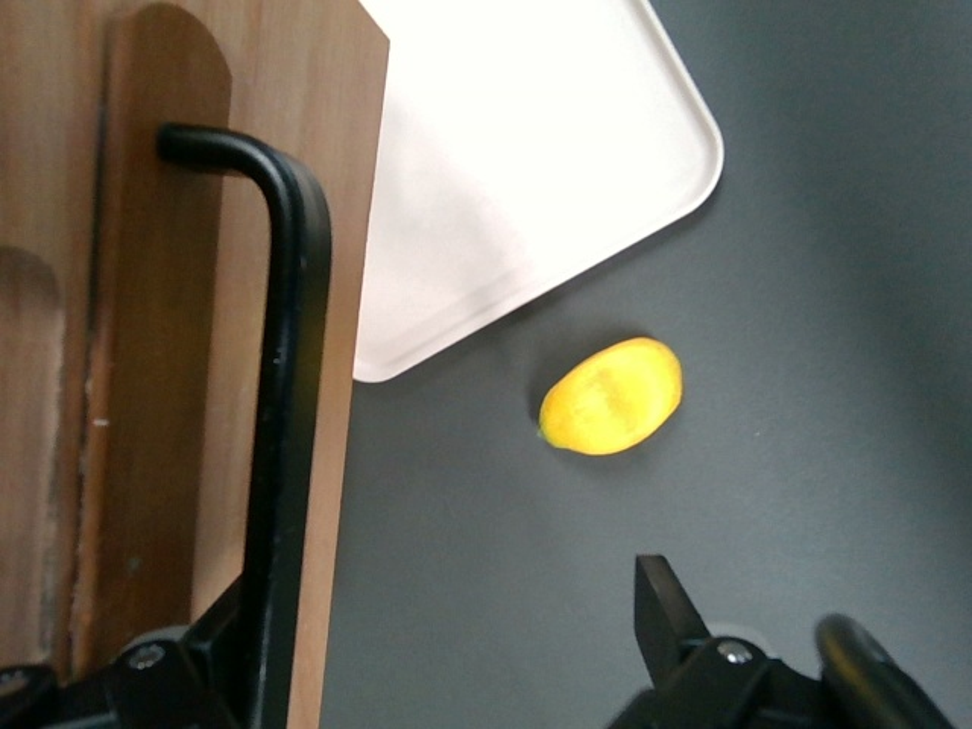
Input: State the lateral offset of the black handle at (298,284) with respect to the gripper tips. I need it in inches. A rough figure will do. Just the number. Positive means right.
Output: -1
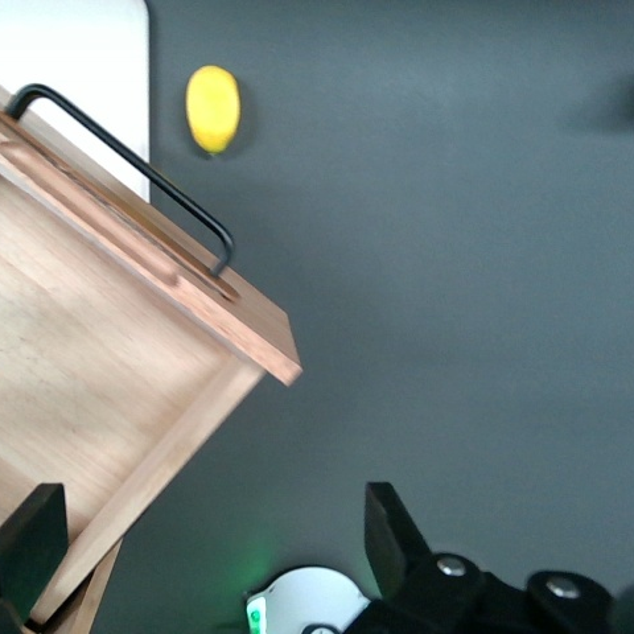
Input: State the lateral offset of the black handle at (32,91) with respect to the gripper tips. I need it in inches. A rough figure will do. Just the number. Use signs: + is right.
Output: -5
